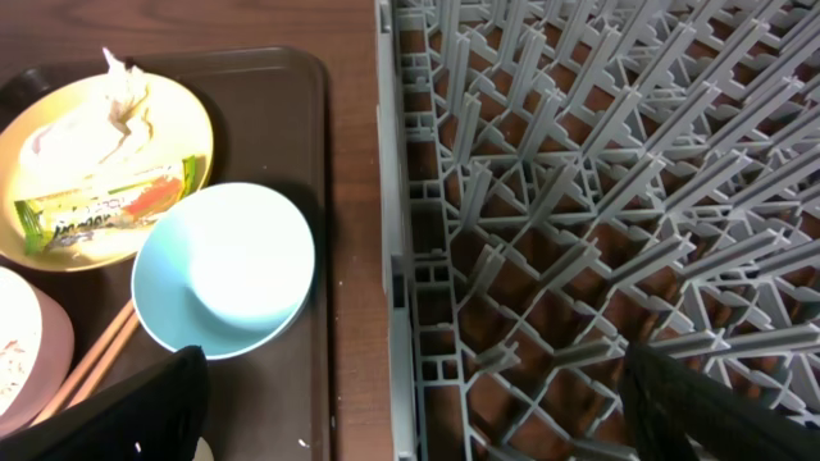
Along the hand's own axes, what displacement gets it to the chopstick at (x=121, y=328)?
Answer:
left by 20.7 centimeters, down by 11.8 centimeters and forward by 16.8 centimeters
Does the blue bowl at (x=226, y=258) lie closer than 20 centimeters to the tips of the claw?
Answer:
no
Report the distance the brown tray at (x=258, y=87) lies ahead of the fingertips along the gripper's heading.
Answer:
33.1 centimeters
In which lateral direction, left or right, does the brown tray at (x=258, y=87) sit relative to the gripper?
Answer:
left
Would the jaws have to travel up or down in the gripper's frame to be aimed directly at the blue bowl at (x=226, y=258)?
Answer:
down
